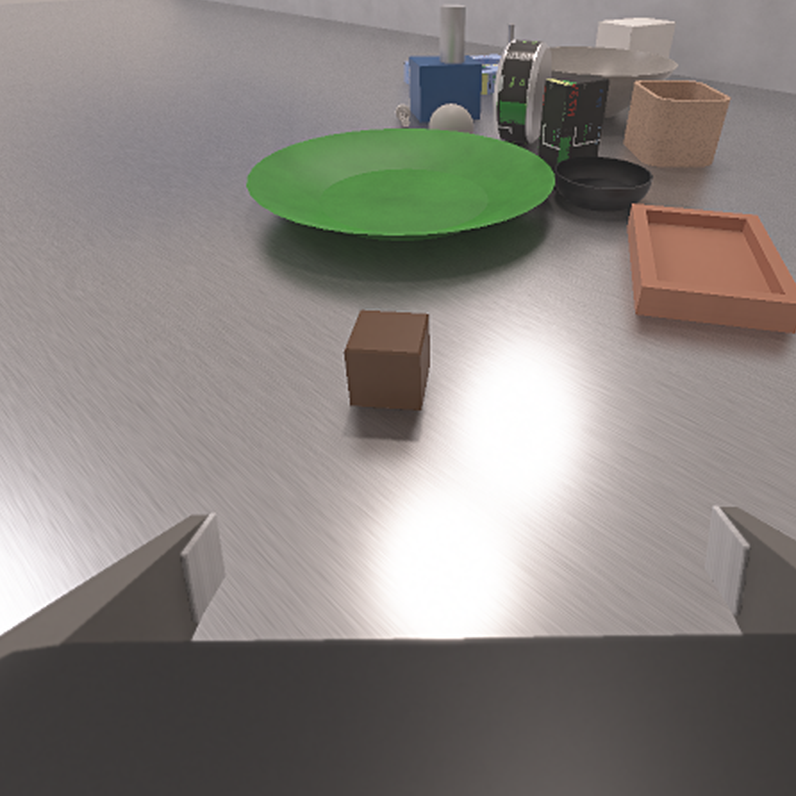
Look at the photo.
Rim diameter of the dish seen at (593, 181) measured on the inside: 6.8 centimetres
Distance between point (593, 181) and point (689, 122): 10.5 centimetres
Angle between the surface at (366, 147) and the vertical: 63 degrees
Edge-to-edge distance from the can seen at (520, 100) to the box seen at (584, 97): 4.3 centimetres
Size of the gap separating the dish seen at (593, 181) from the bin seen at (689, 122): 6.4 centimetres
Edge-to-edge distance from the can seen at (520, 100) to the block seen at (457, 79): 4.5 centimetres
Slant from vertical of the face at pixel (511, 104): 1 degree
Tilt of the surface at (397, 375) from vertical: 0 degrees
